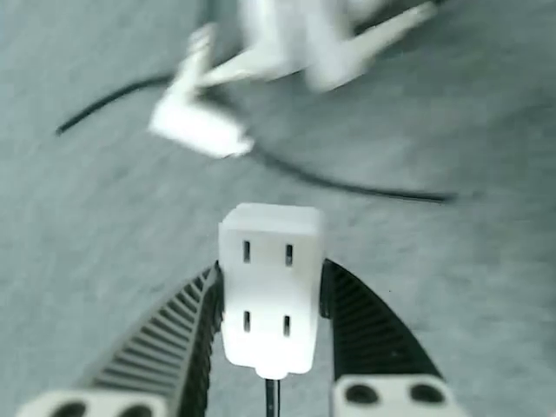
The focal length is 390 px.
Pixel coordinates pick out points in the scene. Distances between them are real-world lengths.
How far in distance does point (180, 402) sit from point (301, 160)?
0.17 meters

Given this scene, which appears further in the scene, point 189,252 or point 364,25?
point 189,252

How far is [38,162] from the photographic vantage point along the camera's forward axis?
0.33 metres

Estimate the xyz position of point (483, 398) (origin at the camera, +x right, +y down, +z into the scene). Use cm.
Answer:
(14.4, 12.7, 26.4)

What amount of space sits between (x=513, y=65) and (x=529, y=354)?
0.582 feet

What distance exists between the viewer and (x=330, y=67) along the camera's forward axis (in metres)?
0.20

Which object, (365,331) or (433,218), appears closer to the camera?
(365,331)

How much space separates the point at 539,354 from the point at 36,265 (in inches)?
15.03

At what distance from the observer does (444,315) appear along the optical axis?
0.810 feet

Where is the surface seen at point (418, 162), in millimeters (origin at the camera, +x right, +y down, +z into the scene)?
(81, -25, 216)

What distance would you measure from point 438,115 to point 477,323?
0.13m

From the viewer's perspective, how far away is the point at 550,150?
20.5 centimetres

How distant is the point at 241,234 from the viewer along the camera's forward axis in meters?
0.12

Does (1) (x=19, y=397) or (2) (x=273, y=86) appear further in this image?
(1) (x=19, y=397)

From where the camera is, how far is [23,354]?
36.0 centimetres

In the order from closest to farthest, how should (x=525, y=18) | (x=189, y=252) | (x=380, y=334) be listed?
(x=380, y=334)
(x=525, y=18)
(x=189, y=252)

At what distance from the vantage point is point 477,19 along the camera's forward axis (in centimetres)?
19.0

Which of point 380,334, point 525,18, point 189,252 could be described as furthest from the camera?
point 189,252

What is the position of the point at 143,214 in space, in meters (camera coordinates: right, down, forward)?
(-0.092, 0.004, 0.290)

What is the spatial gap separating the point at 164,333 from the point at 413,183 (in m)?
0.17

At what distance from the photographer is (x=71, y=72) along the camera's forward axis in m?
0.31

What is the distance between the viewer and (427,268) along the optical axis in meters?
0.24

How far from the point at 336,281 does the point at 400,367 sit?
0.120ft
